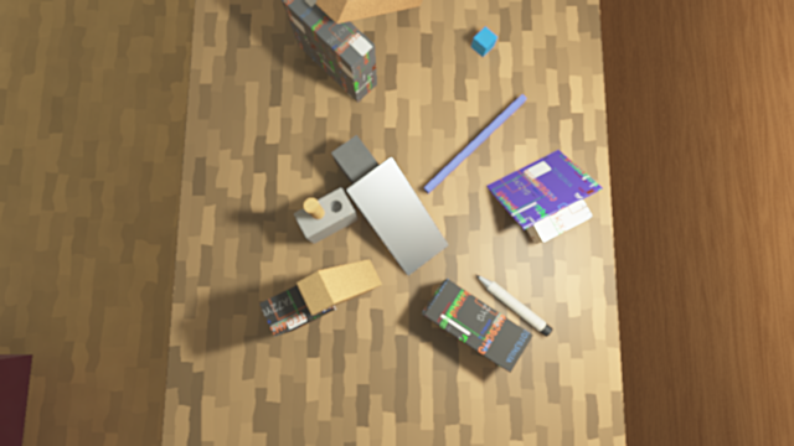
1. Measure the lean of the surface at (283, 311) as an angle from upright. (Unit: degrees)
90
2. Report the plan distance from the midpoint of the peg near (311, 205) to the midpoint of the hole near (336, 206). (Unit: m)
0.027
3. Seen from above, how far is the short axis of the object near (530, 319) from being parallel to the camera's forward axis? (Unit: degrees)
39
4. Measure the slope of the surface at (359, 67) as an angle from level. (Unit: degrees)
89
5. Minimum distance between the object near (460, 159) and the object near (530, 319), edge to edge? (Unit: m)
0.142
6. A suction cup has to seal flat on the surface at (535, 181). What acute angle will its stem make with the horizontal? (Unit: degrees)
54
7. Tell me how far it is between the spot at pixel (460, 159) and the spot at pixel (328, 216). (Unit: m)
0.224
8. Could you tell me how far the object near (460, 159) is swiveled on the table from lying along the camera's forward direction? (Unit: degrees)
42
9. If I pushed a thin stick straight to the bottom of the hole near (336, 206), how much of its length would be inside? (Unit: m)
0.019
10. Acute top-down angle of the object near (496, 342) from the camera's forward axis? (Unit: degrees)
61
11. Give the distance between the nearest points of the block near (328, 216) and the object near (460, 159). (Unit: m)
0.112
